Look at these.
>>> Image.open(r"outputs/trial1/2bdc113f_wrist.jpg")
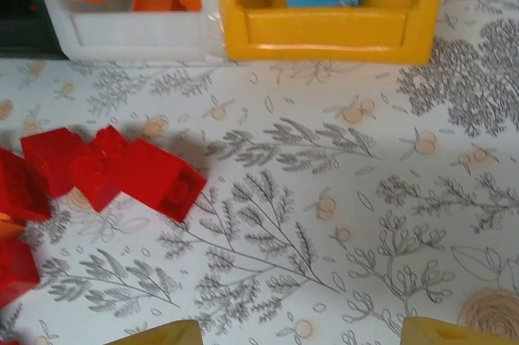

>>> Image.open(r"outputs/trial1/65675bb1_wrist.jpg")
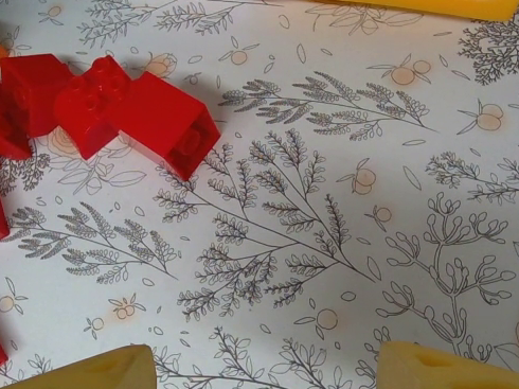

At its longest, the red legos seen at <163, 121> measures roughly five centimetres.
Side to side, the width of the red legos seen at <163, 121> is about three centimetres.
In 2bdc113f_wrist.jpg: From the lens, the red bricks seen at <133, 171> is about twenty-one centimetres away.
